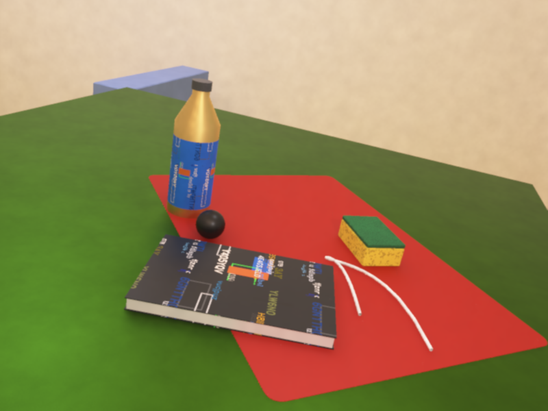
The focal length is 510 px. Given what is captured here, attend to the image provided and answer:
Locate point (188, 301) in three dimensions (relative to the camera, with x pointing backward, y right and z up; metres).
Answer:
(-0.567, -0.095, -0.107)

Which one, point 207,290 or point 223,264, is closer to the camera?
point 207,290

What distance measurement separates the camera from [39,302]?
549 millimetres

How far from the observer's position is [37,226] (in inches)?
27.41

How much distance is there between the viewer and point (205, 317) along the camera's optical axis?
1.829 feet

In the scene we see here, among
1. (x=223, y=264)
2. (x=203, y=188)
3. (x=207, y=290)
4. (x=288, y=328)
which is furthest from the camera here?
(x=203, y=188)

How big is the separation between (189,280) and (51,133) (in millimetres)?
618

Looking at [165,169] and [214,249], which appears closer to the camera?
[214,249]

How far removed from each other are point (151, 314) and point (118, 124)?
0.737 metres

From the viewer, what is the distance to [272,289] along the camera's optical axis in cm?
61.9

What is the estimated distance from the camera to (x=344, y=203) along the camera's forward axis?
3.175 feet

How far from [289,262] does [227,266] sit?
8.9 cm

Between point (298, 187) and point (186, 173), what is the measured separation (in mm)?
298

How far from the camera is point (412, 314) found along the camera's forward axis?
643 millimetres

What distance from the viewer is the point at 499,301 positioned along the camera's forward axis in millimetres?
720

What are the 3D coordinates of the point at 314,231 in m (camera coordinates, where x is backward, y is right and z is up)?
(-0.830, 0.065, -0.042)

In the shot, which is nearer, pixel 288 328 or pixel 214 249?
pixel 288 328

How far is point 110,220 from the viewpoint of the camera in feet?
2.448

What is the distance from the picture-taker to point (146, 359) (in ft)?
1.628

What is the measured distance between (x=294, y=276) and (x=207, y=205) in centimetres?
22.2

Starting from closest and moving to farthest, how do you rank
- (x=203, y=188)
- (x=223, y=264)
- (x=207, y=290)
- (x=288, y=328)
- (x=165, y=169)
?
1. (x=288, y=328)
2. (x=207, y=290)
3. (x=223, y=264)
4. (x=203, y=188)
5. (x=165, y=169)

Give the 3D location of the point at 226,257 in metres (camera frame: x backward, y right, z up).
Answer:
(-0.672, -0.063, -0.068)

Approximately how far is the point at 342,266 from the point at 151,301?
29.5 cm
